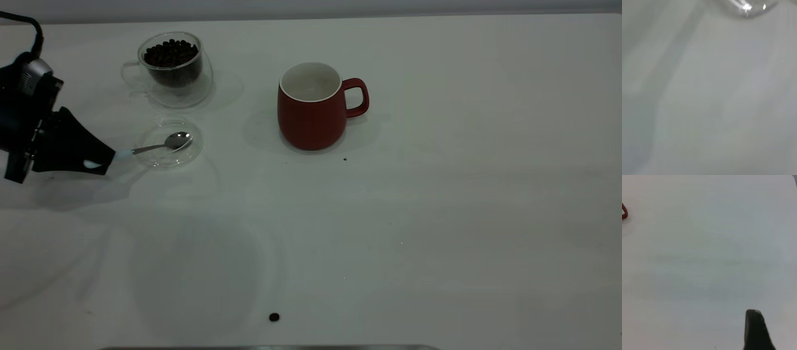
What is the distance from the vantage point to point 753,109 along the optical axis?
0.730 ft

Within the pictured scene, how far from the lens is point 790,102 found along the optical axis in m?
0.260

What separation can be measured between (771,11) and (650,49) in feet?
0.238

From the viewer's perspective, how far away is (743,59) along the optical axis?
0.641 feet

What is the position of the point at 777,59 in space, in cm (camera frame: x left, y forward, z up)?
(-3.0, 22.5, 1.2)

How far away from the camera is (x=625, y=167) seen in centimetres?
15.2

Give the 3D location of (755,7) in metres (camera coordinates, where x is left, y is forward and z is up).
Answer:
(-0.016, 0.186, 0.029)

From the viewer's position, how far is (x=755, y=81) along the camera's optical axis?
213 mm

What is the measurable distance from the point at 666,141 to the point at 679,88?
0.064 ft

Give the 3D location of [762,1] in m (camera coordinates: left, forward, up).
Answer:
(-0.019, 0.190, 0.032)

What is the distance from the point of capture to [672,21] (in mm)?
146

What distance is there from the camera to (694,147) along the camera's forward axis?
0.617 feet

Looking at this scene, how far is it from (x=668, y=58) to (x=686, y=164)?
52mm

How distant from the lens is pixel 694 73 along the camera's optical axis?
0.552ft

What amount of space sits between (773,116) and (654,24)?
12.1cm

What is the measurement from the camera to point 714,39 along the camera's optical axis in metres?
0.170
